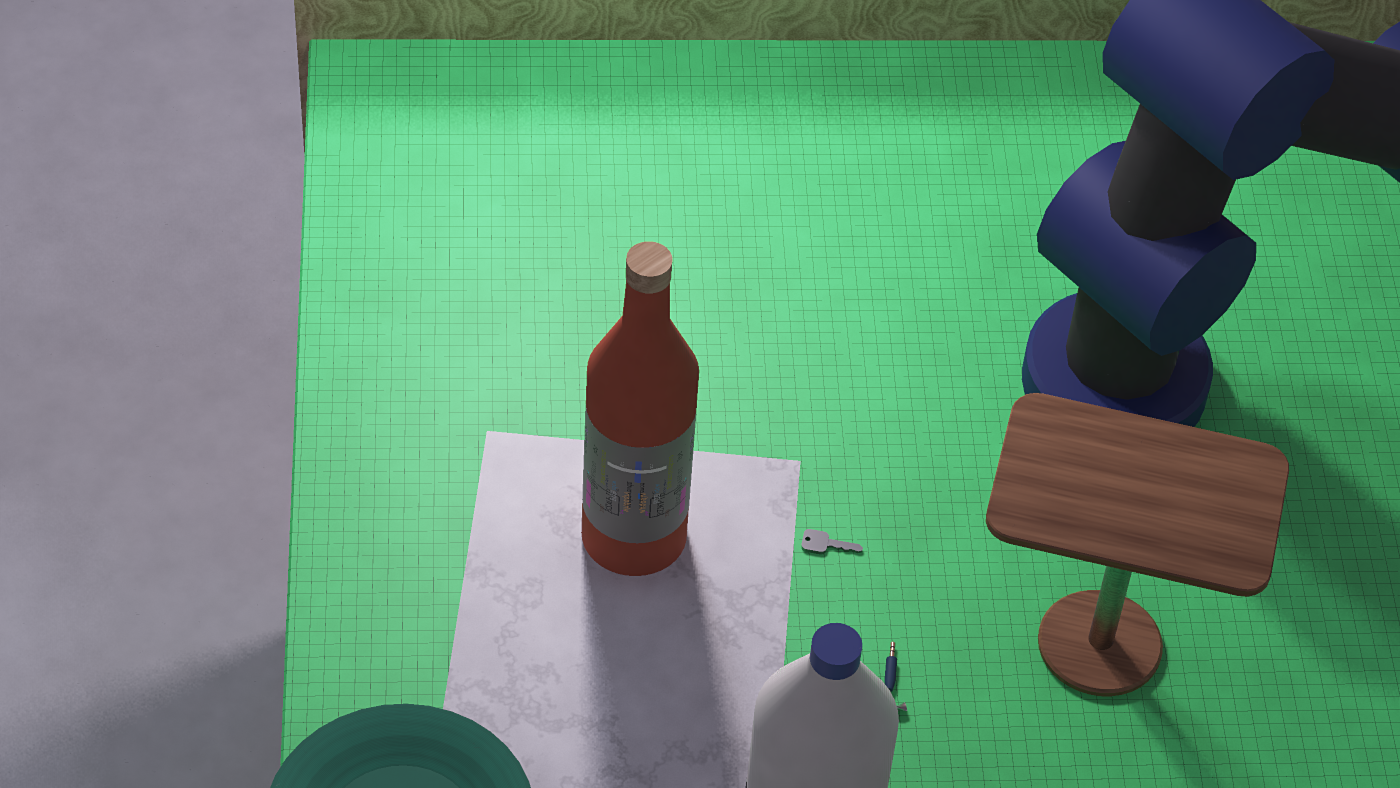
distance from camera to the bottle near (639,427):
7.2ft
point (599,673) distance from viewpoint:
7.5ft
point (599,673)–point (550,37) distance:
2.0ft
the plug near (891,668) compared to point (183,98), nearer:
the plug near (891,668)
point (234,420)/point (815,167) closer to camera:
point (815,167)
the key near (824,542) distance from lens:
7.7ft
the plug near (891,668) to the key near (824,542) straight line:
0.4ft
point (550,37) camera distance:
8.7ft
